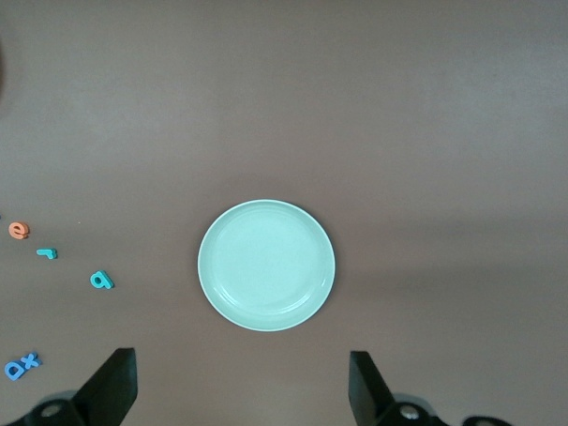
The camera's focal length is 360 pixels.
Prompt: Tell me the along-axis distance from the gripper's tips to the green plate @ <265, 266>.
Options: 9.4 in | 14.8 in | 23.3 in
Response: 14.8 in

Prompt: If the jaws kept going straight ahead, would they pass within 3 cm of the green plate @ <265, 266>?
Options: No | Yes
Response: No

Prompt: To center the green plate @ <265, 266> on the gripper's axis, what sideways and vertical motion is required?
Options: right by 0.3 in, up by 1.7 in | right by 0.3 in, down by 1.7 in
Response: right by 0.3 in, down by 1.7 in

